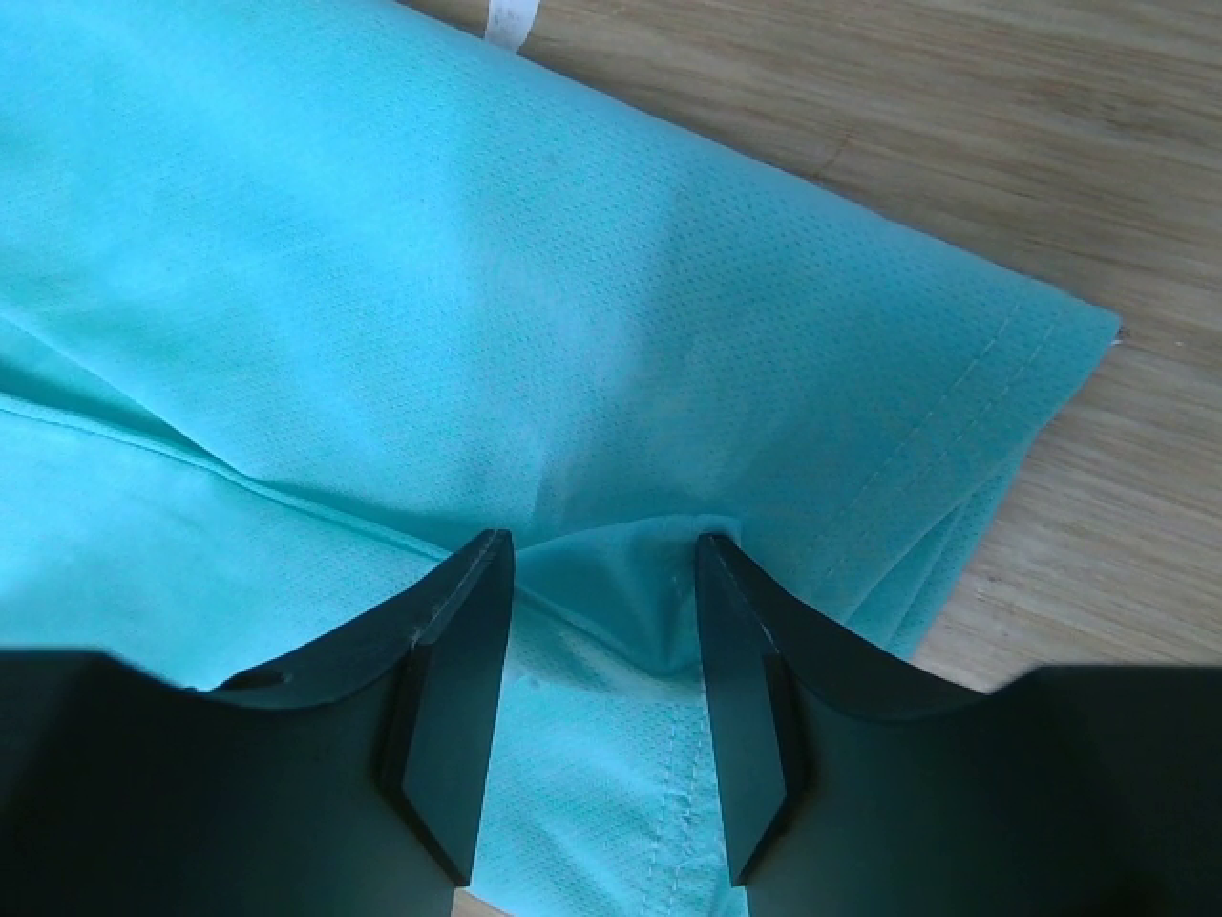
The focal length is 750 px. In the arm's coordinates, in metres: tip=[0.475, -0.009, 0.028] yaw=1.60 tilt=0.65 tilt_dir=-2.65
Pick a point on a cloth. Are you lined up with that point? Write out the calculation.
Cloth: at (363, 291)
Going straight down, the gripper lands at: (599, 547)
Gap right in the picture ≈ -0.051 m
Gap up in the picture ≈ 0.048 m
Picture right, in the arm's axes = (cos(yaw), sin(yaw)) = (cos(1.60), sin(1.60)) = (-0.029, 1.000)
Picture up, in the arm's axes = (-sin(yaw), cos(yaw)) = (-1.000, -0.029)
Move = gap right · picture right + gap up · picture up = -0.051 · (-0.029, 1.000) + 0.048 · (-1.000, -0.029) = (-0.047, -0.052) m
Target = tip + move = (0.475, -0.009) + (-0.047, -0.052) = (0.428, -0.061) m
Distance to move = √((-0.047)² + (-0.052)²) = 0.070 m
Lined up (within 0.02 m)? 0.070 ≥ 0.02, so no
